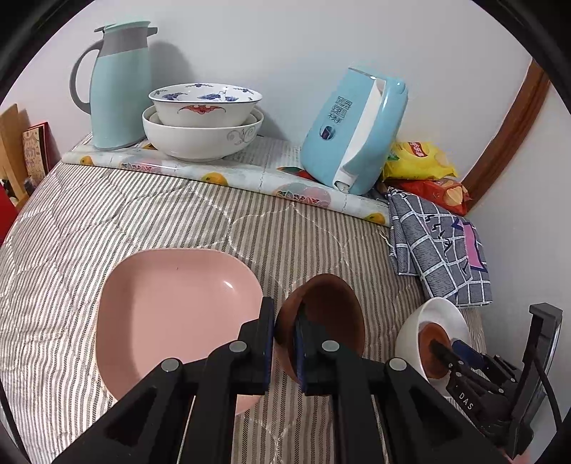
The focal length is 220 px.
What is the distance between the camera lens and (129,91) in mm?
222

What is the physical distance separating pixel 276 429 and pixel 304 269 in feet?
0.579

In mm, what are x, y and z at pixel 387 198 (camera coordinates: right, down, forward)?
(185, -86, 347)

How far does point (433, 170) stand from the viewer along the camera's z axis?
337 millimetres

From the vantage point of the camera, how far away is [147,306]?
168mm

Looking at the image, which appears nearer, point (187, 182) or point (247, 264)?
point (247, 264)

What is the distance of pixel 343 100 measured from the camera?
0.256 meters

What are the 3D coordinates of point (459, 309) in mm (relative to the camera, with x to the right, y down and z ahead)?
(321, 111, 288)

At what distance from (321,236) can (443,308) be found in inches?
7.52

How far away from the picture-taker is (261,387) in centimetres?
6.5

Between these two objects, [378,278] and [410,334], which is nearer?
[410,334]

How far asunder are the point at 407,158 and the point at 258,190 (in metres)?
0.298

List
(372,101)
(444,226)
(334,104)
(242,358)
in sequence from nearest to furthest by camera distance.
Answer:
(242,358) → (372,101) → (334,104) → (444,226)

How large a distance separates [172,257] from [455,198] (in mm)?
449

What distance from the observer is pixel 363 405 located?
0.048 meters

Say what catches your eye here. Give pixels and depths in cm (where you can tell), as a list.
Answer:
- pink plate (175, 317): 17.2 cm
- blue jug (118, 85)

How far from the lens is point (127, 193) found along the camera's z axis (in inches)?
9.63

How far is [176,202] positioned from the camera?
0.846ft
